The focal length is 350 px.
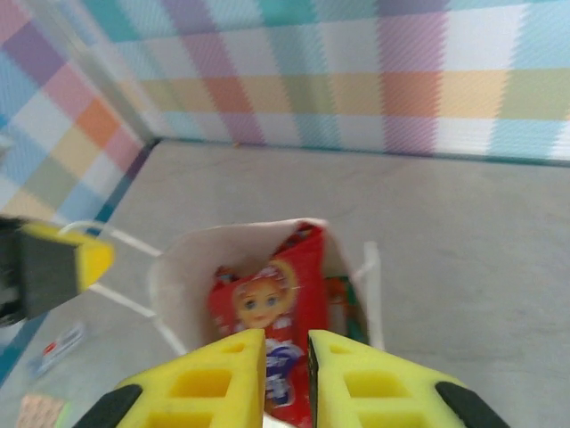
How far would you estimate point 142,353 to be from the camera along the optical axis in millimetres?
582

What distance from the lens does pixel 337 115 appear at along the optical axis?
0.653 m

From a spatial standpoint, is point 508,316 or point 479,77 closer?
point 508,316

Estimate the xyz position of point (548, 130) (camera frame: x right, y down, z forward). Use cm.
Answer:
(41.0, -12.9, 53.1)

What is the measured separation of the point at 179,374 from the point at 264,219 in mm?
597

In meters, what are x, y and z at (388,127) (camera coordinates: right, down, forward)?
(0.196, -0.159, 0.635)

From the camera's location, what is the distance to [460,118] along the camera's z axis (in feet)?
1.857

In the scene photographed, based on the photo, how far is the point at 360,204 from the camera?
0.623m

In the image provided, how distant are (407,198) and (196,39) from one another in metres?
0.464

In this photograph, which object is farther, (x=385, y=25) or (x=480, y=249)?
(x=480, y=249)

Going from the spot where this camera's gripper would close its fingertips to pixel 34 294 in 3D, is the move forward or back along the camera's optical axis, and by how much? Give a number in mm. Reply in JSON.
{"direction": "forward", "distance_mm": 137}

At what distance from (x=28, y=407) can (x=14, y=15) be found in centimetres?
68.0

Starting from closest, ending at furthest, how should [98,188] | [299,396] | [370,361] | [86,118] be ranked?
[370,361]
[299,396]
[86,118]
[98,188]

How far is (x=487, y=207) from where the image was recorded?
0.552 meters

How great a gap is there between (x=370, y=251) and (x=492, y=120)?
0.282 metres

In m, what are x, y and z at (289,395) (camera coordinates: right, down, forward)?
(0.007, 0.133, 0.258)

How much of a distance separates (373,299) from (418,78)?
1.126ft

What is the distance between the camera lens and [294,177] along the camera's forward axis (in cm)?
70.2

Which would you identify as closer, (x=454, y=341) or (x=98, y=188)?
(x=454, y=341)

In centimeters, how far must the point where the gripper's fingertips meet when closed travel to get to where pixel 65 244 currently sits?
20.8

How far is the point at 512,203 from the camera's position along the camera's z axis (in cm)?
54.4

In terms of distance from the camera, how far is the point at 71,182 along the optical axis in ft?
2.501

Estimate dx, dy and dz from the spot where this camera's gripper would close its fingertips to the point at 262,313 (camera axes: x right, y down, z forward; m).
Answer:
(-0.018, 0.050, 0.212)

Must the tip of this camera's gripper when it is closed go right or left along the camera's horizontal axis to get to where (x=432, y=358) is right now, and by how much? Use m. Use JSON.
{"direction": "right", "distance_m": 0.199}

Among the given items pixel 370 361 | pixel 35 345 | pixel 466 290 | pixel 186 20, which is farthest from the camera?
pixel 35 345

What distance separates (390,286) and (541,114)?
339 mm

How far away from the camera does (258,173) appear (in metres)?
0.736
